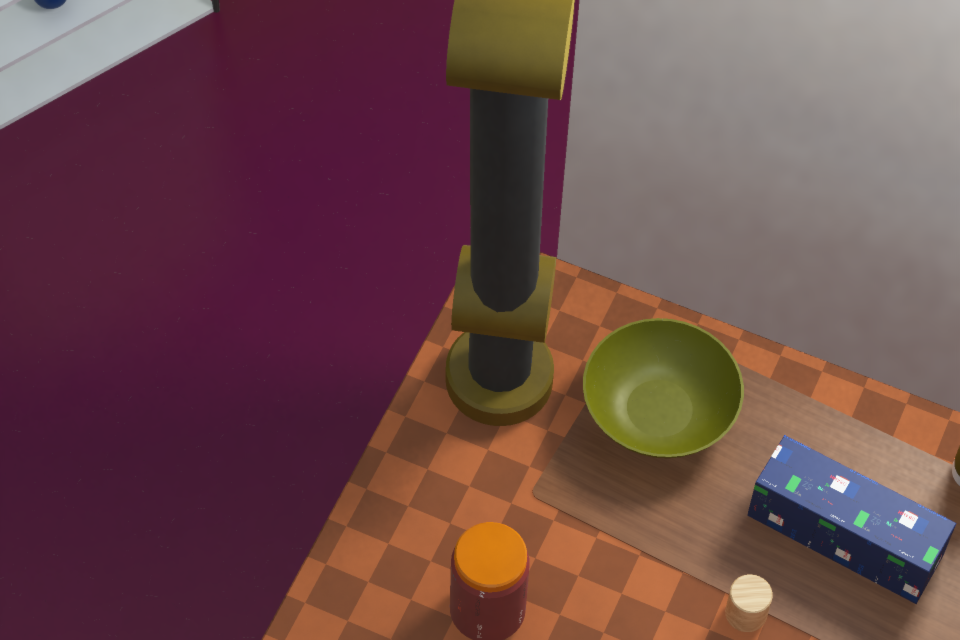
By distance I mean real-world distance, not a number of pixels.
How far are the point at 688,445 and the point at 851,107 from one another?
47.3 centimetres

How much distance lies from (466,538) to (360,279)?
1.362 meters

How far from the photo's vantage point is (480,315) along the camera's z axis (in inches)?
98.79

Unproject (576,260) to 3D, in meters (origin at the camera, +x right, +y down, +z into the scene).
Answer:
(0.132, -0.081, 3.328)

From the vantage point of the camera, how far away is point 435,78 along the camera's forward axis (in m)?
3.978

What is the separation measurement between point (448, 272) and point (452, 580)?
1.359m

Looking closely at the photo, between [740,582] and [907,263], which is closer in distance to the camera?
[740,582]

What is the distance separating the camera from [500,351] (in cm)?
257.7

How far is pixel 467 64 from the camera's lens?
80.64 inches

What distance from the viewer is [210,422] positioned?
3.623 m

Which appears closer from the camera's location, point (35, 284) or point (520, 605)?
point (520, 605)

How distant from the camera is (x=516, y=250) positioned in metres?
2.376

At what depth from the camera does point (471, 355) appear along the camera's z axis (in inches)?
103.41

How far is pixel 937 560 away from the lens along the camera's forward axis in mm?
2530

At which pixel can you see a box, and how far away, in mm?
(850, 519), 2525 mm

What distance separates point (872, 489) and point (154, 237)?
158.4 centimetres

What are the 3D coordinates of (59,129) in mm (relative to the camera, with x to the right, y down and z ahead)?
(-675, -306, 3906)

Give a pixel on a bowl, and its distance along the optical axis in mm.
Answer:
(663, 388), 2689 mm

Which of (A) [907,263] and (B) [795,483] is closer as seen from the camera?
(B) [795,483]
